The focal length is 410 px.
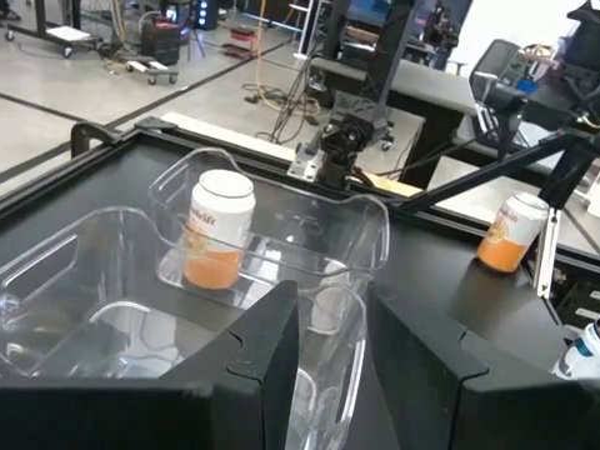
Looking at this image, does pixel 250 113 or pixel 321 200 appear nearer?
pixel 321 200

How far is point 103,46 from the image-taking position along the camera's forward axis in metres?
4.144

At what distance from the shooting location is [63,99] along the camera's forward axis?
318.0 centimetres

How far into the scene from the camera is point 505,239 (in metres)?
0.645

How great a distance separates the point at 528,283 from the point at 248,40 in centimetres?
578.6

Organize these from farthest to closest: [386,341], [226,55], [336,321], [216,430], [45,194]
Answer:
[226,55] → [45,194] → [336,321] → [386,341] → [216,430]

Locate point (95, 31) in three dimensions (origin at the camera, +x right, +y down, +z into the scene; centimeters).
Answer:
(-222.1, -210.0, 438.7)

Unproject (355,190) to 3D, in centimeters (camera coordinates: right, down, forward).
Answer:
(10.6, -6.6, 77.7)

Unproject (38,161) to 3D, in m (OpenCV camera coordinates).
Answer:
(-1.538, -0.371, 2.365)

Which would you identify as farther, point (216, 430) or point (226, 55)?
point (226, 55)

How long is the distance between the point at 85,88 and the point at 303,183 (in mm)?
3479

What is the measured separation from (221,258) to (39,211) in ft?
0.888

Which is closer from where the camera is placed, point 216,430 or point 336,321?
point 216,430

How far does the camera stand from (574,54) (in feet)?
1.617

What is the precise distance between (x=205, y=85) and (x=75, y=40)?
4.235 ft

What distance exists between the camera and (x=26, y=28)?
410.8cm

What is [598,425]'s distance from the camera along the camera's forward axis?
0.116 ft

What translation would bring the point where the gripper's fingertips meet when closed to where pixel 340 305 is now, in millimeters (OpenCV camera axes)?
(39, 78, 384)

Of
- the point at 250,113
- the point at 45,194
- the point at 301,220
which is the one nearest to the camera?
the point at 45,194

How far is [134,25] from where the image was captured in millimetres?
4368

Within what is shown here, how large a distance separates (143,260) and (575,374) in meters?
0.403

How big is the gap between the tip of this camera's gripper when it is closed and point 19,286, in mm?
286

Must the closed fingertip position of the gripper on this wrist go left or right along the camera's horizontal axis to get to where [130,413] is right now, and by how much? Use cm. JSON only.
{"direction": "left", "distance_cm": 2.5}

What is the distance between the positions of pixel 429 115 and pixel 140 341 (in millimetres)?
1007

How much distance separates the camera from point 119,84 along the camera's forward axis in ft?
12.333

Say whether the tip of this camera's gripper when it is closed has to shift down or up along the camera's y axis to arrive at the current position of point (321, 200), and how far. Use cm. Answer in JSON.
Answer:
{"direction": "up", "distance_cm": 6.2}

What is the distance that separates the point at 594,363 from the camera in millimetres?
302
